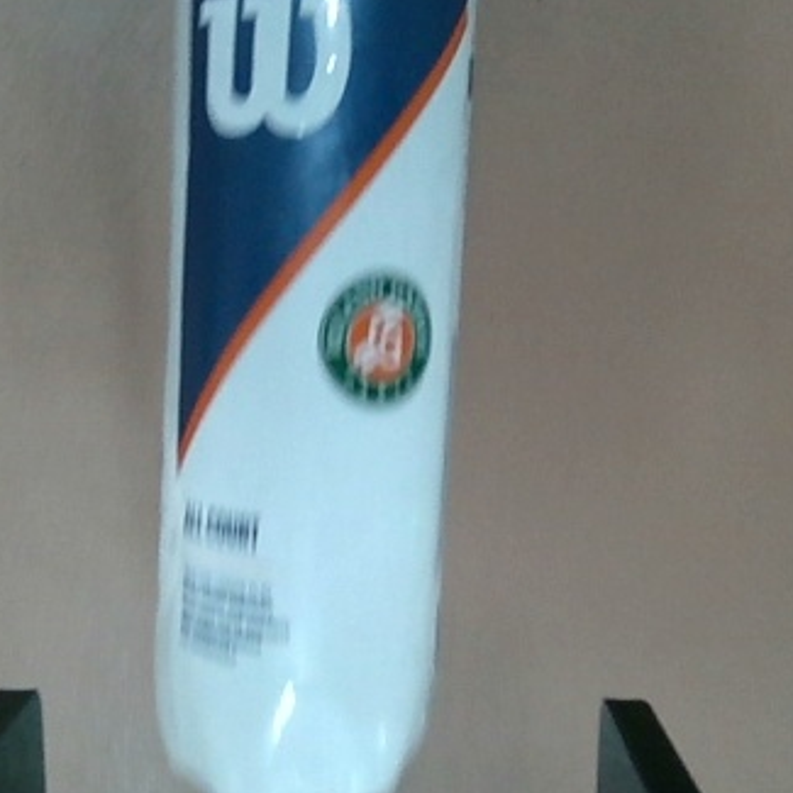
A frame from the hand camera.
Would the can at pixel (328,10) remain out ahead of the end effector after it moves 6 cm forward? Yes or no? Answer: no
As viewed from the wrist camera, by how much is the can at pixel (328,10) above or below the gripper's line? Report lengths in cm. No need to be exact. Answer: You need 14 cm up.
